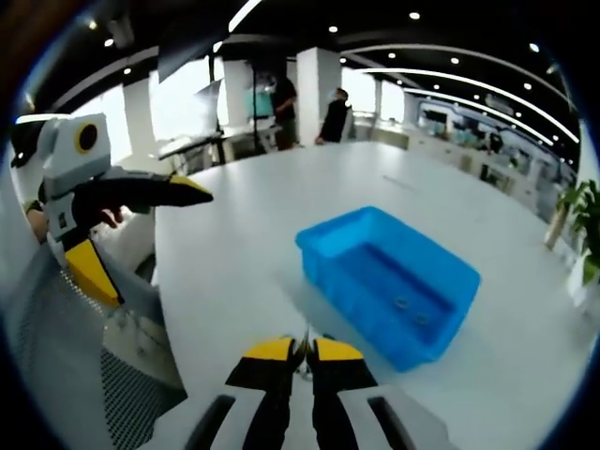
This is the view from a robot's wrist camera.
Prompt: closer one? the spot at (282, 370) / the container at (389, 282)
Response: the spot at (282, 370)

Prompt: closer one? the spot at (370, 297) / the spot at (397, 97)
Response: the spot at (370, 297)

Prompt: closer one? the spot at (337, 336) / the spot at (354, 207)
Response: the spot at (337, 336)

